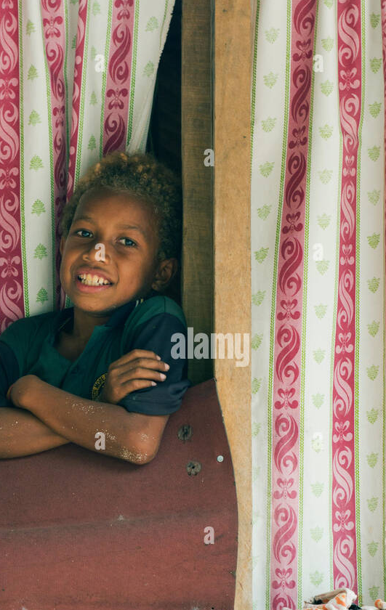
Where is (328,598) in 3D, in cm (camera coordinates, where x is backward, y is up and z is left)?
(-265, -77, -36)

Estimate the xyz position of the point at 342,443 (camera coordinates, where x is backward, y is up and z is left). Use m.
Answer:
(-2.88, -0.39, -0.42)

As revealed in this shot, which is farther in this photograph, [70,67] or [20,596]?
[70,67]

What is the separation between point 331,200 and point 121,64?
2.36 feet

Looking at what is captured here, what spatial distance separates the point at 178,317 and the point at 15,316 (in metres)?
0.49

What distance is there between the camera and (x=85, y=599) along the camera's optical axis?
2488 millimetres

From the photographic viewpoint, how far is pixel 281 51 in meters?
3.02

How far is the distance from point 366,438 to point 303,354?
299mm

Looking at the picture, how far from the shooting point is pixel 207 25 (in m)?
3.05

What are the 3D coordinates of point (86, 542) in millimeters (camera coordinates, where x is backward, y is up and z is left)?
(-2519, -586, 264)

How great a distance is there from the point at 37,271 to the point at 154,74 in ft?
2.17

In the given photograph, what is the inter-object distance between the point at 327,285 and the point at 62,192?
818 mm

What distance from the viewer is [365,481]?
9.40ft

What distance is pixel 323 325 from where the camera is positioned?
2.90m

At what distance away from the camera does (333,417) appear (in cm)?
288

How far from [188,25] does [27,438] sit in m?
1.29

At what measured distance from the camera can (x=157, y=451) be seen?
2665 mm

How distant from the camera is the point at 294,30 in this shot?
3039 millimetres

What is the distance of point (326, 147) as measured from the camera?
293cm
